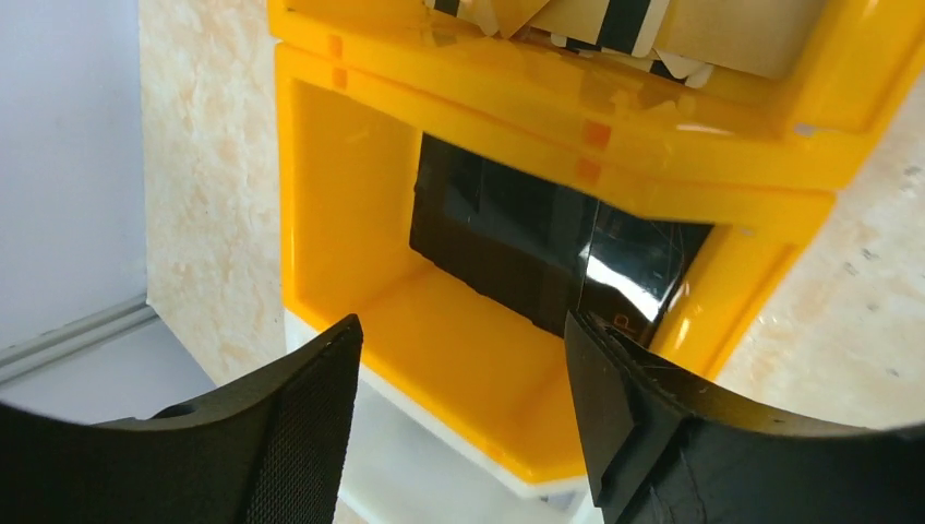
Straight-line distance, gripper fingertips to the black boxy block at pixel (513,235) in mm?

That's about 80mm.

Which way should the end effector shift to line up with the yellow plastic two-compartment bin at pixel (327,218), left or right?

Going by the photo, left.

